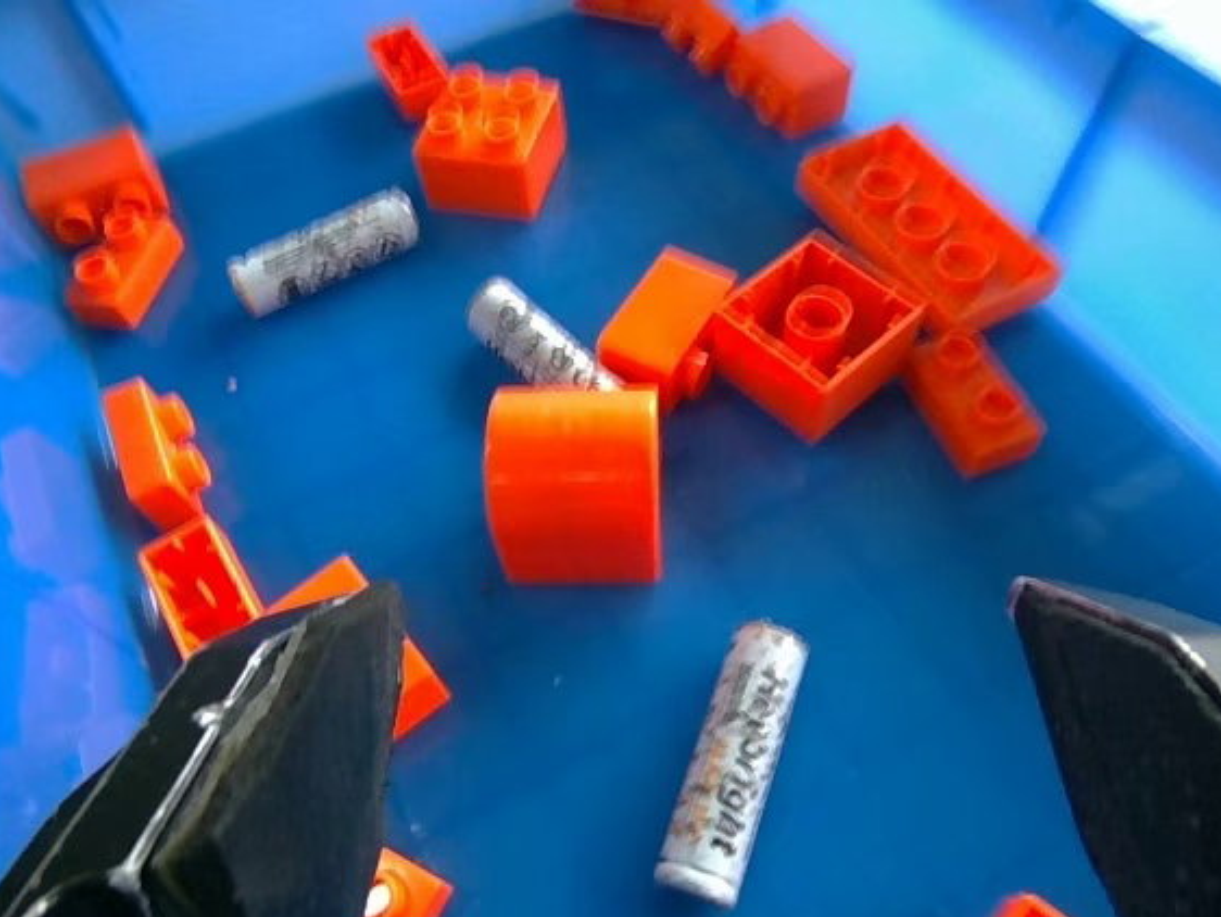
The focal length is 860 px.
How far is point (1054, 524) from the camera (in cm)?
17.1
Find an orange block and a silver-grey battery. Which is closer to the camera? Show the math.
Orange block: pixel (492, 142), depth ≈ 20.9 cm
Silver-grey battery: pixel (713, 826), depth ≈ 13.8 cm
Depths: 13.8 < 20.9
Closer: silver-grey battery
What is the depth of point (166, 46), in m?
0.228
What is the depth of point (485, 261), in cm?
21.6
